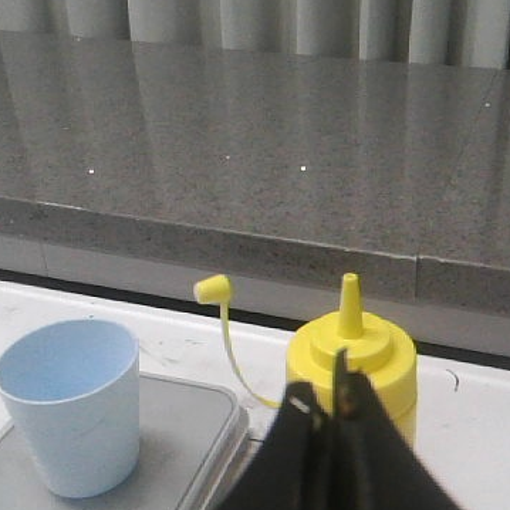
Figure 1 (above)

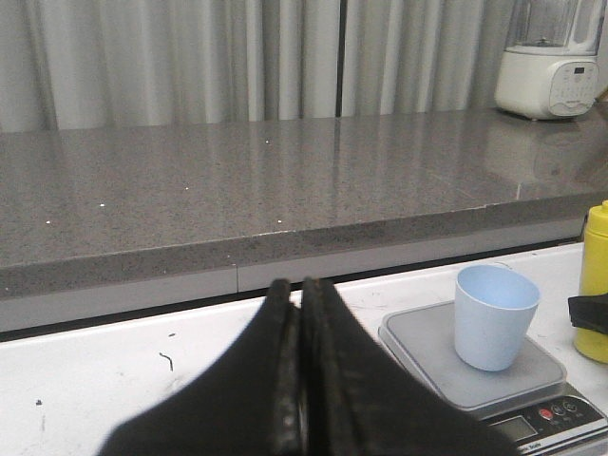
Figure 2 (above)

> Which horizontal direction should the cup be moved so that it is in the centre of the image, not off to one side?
Left
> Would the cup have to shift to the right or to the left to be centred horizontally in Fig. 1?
Right
